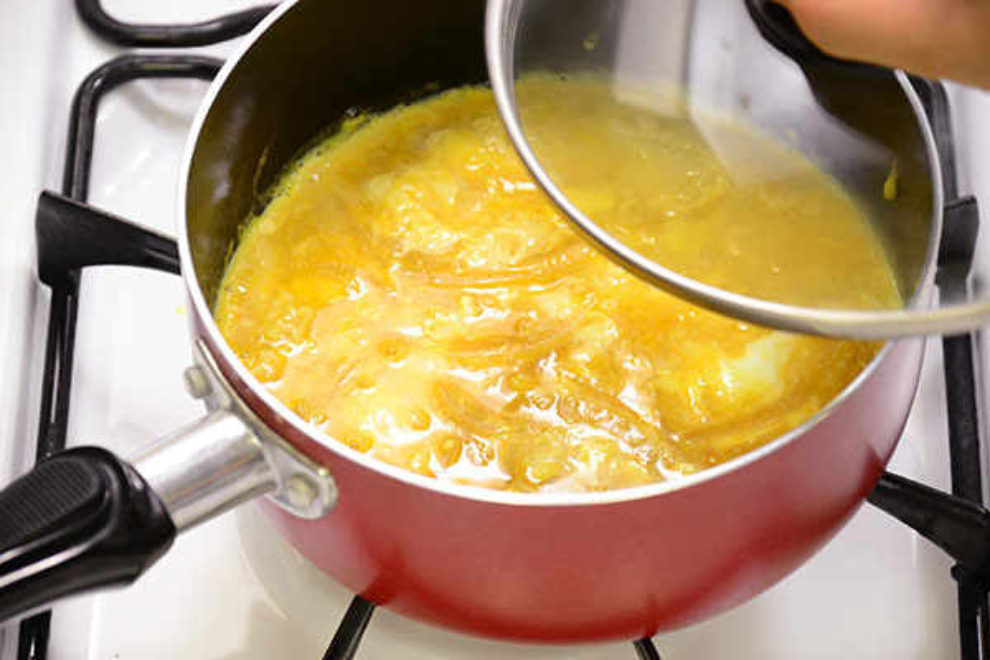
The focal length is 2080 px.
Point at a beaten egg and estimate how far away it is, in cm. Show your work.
Location: (528, 307)
Endpoints: (226, 278), (895, 302)
Size in pixels = √((895 − 226)² + (302 − 278)²) = 669 px
True size ≈ 16.0 cm
Distance = focal length × true size / size in pixels = 2080 × 16.0 / 669 = 49.7 cm
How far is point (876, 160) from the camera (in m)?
0.487
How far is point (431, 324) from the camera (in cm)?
50.2
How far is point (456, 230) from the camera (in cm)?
52.7
